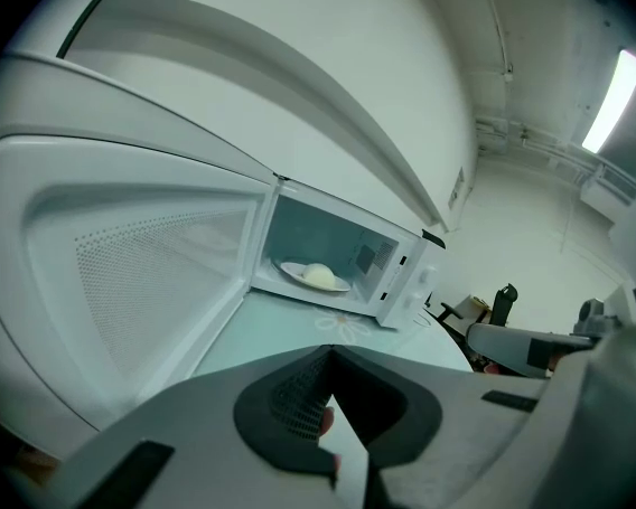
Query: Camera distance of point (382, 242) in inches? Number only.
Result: 17.0
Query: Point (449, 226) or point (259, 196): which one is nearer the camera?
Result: point (259, 196)
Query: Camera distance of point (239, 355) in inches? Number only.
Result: 8.6
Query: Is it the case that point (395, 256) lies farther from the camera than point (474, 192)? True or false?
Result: False
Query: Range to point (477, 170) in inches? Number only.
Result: 77.3
